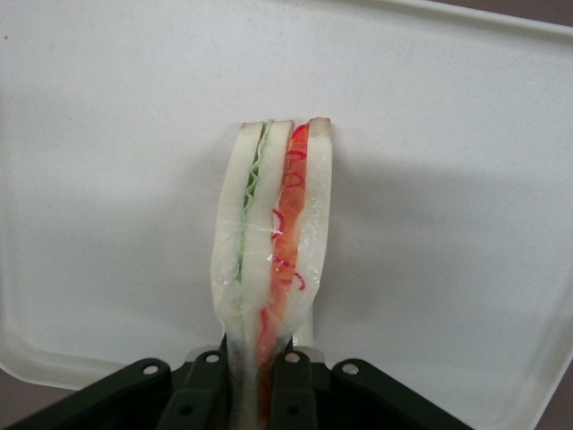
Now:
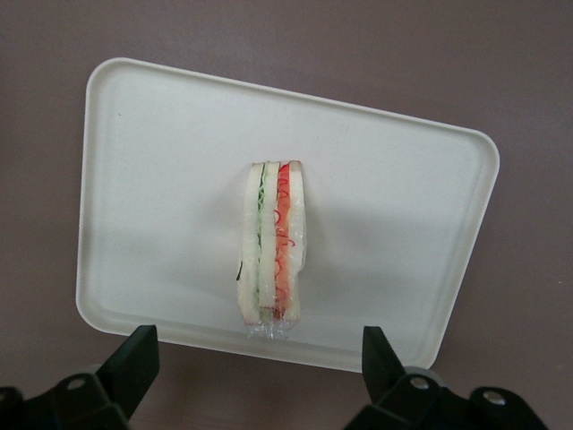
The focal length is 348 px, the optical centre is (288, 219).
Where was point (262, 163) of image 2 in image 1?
[261, 123]
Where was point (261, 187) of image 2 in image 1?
[255, 165]
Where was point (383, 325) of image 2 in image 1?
[453, 374]
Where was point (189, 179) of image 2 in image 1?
[138, 151]
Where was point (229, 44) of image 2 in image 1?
out of view
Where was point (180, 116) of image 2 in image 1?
[111, 38]
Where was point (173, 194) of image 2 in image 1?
[114, 177]
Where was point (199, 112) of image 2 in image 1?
[143, 30]
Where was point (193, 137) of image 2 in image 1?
[138, 77]
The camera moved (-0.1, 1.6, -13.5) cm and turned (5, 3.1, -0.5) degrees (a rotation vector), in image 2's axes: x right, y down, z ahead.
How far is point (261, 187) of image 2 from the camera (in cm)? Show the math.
Same point in image 1: (255, 165)
Lens distortion: small
Corrected for the turn = (255, 165) rotated by (-5, -3.1, 0.5) degrees = (237, 195)
Parallax in x = 237 - 261 = -24 px
Pixels from centre = 237 - 288 = -51 px
Depth = (focal length * move right - pixels from centre * move ahead) / parallax = (348 * (-0.1) - (-51) * (-13.5)) / (-24) = (-34.8 - 688.5) / (-24) = -723.3 / (-24) = 30.1 cm
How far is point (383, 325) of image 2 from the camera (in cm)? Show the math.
Same point in image 1: (453, 374)
Lens distortion: small
Corrected for the turn = (453, 374) rotated by (-5, -3.1, 0.5) degrees = (436, 409)
Parallax in y = 409 - 325 = 84 px
Pixels from centre = 409 - 219 = 190 px
Depth = (focal length * move down - pixels from centre * move ahead) / parallax = (348 * 1.6 - 190 * (-13.5)) / 84 = (556.8 - (-2565)) / 84 = 3121.8 / 84 = 37.2 cm
